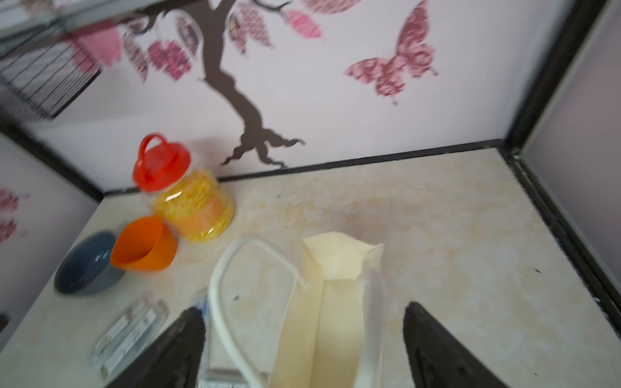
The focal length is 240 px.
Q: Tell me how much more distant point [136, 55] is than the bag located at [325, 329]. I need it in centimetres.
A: 6.9
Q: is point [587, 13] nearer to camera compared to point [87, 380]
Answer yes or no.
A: yes
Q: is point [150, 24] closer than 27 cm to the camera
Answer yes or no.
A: no
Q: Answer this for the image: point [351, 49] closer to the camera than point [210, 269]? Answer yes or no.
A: yes
